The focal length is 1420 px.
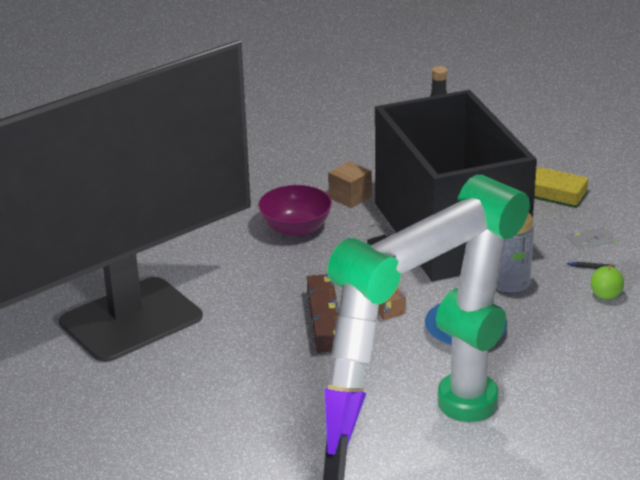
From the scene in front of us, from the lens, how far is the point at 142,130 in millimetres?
2374

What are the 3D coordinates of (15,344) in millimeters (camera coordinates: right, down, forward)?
(-534, 183, 2489)

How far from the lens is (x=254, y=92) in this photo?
329.7cm

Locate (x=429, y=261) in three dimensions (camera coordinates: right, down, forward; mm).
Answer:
(202, 40, 2613)

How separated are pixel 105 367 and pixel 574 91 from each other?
138.5 centimetres

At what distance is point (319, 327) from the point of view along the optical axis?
244.8 cm

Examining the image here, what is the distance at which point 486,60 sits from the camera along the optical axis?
3.413 m

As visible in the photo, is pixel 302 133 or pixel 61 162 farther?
pixel 302 133

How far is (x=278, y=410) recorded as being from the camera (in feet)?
7.610

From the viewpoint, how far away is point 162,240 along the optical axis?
2.505 m

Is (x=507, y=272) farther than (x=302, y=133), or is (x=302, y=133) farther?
(x=302, y=133)

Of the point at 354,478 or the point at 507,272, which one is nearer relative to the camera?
the point at 354,478

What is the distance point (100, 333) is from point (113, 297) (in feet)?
0.220

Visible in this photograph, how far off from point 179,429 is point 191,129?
51.8 cm

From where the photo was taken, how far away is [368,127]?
10.299ft

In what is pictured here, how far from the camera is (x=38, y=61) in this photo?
346.7 centimetres

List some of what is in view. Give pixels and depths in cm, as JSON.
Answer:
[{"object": "box", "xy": [322, 310], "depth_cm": 249.1}, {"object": "monitor", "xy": [122, 192], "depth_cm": 240.3}]

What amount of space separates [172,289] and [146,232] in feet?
0.558
